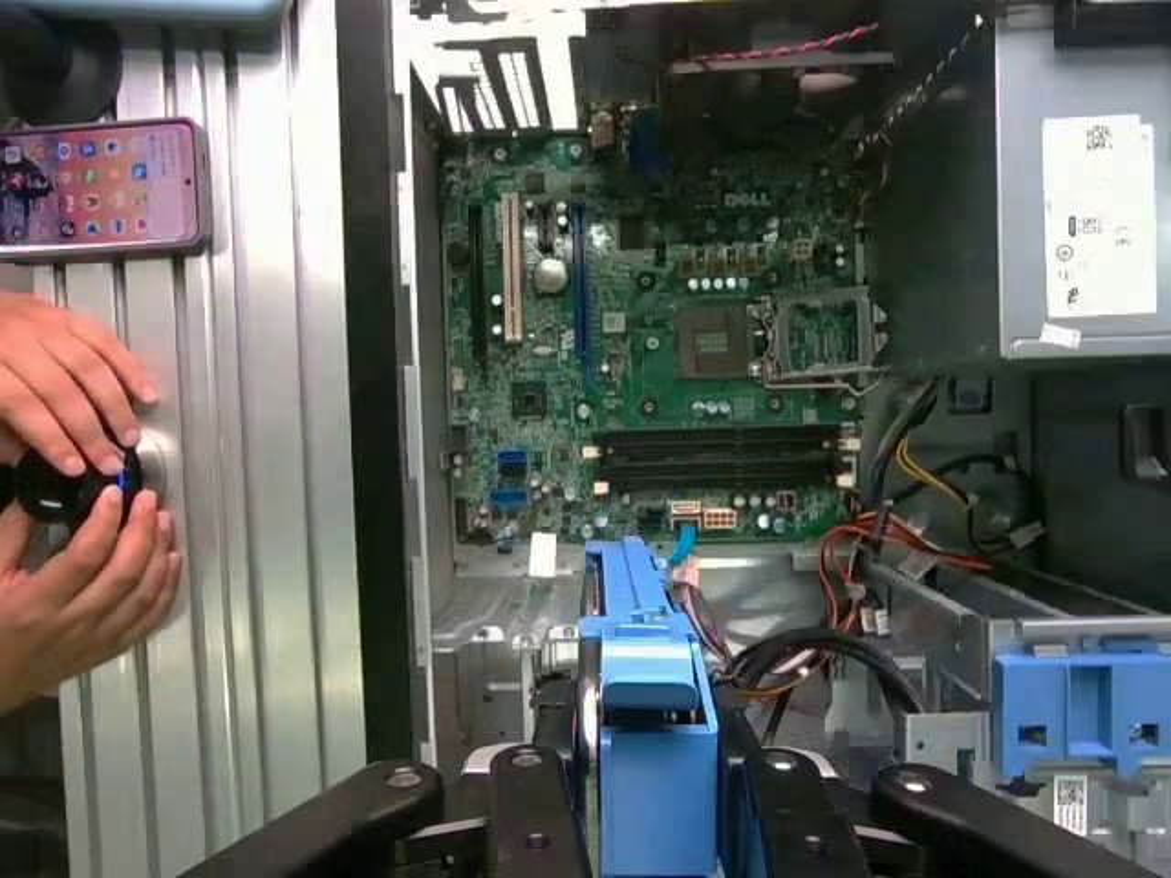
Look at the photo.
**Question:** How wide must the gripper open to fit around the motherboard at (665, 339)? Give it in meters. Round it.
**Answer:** About 0.25 m

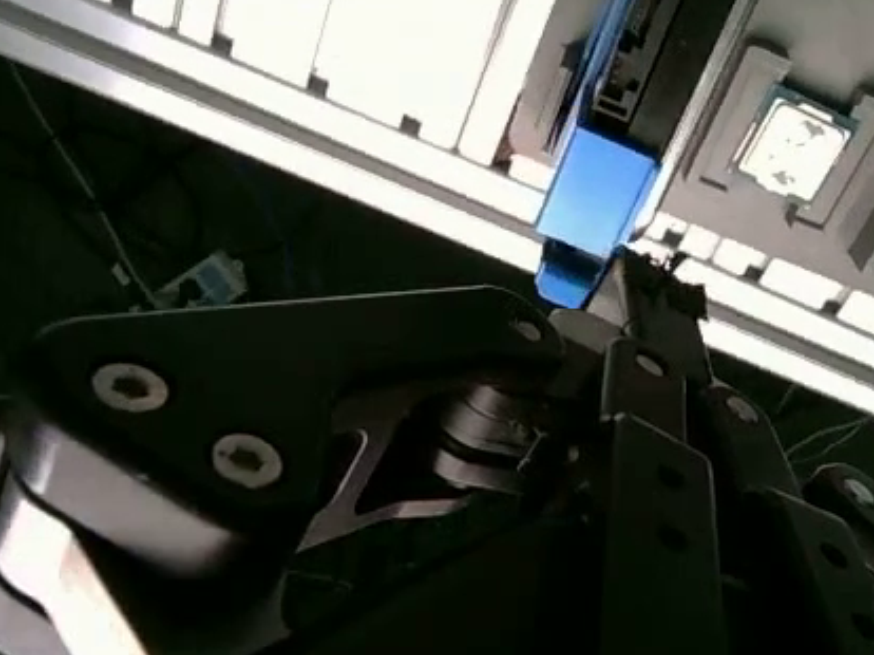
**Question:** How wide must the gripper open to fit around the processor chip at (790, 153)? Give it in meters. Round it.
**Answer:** About 0.03 m

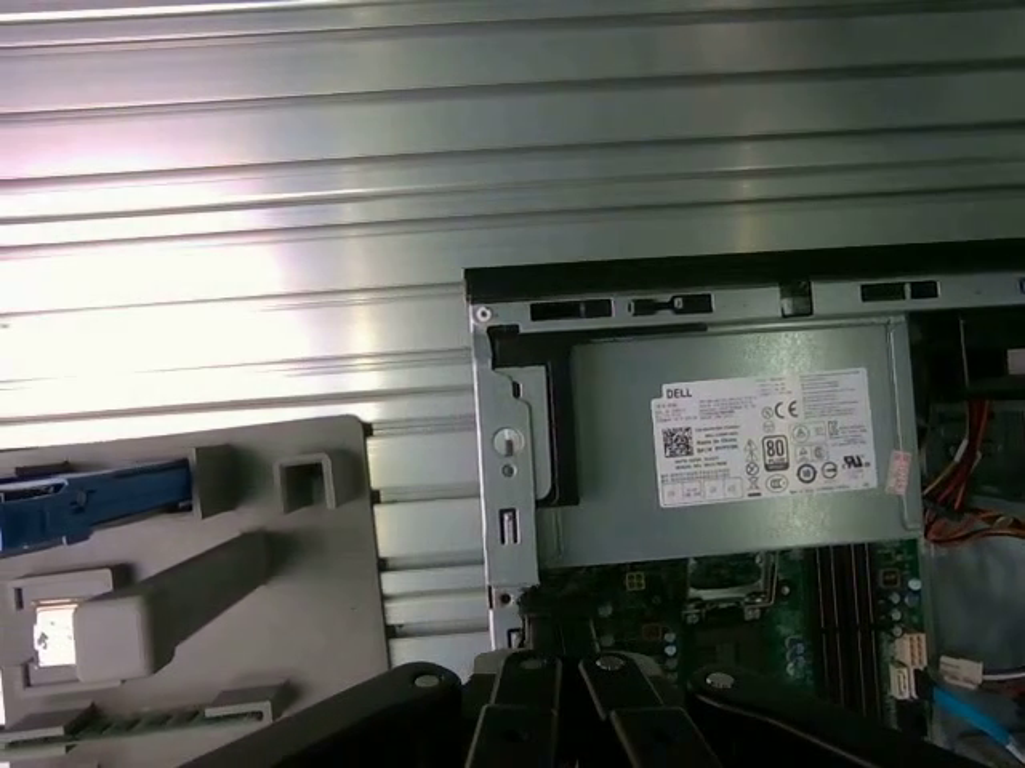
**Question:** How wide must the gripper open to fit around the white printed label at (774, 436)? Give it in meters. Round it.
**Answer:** About 0.04 m

